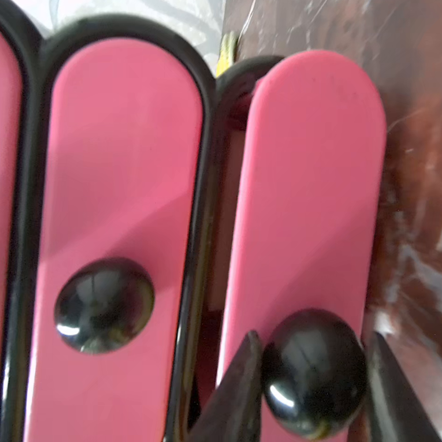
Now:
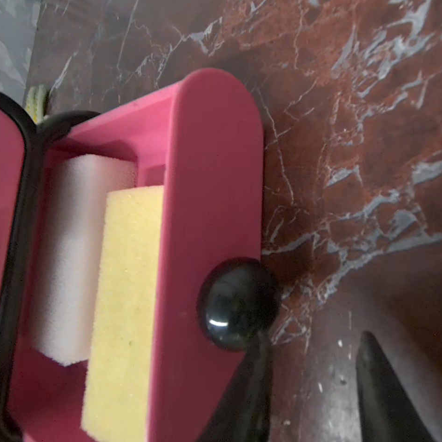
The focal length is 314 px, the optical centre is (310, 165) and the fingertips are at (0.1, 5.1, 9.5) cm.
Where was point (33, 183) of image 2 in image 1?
[211, 158]
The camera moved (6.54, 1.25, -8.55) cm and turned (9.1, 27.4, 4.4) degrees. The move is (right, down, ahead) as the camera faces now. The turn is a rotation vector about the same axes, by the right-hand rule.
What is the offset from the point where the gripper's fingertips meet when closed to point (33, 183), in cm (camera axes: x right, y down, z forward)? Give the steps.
In image 1: (211, 158)
Lens distortion: small
With the camera's turn undone = (211, 158) rotated by (-9.1, -27.4, -4.4) degrees = (-4, 233)
Parallax in y = 233 - 183 = 50 px
Pixels from centre = 233 - 165 = 68 px
Depth = (focal length × move down - pixels from centre × move ahead) / parallax = (314 × 1.25 - 68 × (-8.55)) / 50 = (392.5 - (-581.4)) / 50 = 973.9 / 50 = 19.5 cm
Right of the camera ≈ -17.3 cm
Down from the camera ≈ 1.0 cm
From the fingertips = (right, down, depth) - fingertips = (-17.3, 1.0, 19.5) - (0.1, 5.1, 9.5) = (-17.4, -4.1, 10.0) cm
If I closed now, would that point be between the fingertips? no
